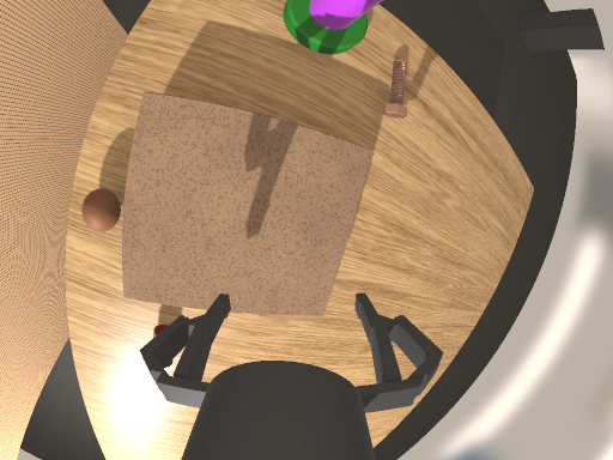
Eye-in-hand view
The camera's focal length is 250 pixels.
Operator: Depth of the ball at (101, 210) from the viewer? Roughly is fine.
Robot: 0.16 meters
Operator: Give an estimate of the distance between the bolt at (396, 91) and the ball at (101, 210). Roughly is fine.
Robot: 0.31 meters
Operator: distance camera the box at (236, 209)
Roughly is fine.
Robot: 0.19 meters
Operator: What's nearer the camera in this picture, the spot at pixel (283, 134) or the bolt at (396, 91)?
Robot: the spot at pixel (283, 134)
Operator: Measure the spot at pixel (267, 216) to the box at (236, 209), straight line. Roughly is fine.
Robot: 0.03 meters
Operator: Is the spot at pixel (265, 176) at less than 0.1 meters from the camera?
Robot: no
